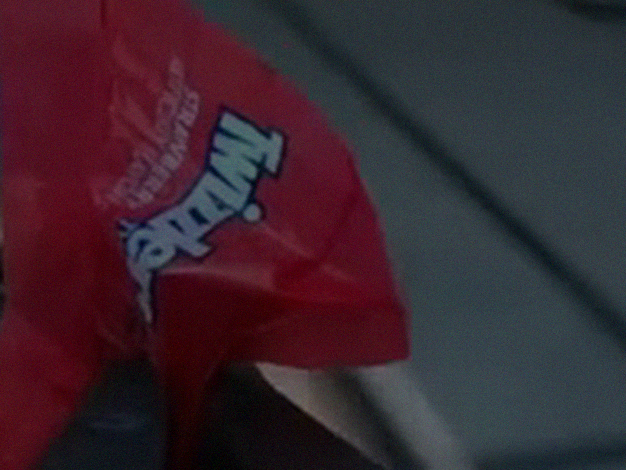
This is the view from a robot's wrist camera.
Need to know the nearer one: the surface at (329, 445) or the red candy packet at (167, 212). surface at (329, 445)
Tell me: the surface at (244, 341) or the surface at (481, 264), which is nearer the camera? surface at (244, 341)
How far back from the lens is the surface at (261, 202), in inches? 4.4
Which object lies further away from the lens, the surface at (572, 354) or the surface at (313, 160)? surface at (572, 354)
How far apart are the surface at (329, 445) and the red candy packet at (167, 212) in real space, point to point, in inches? 1.3
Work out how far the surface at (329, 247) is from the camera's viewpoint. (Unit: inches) 4.4
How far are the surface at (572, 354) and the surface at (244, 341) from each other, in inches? 84.8
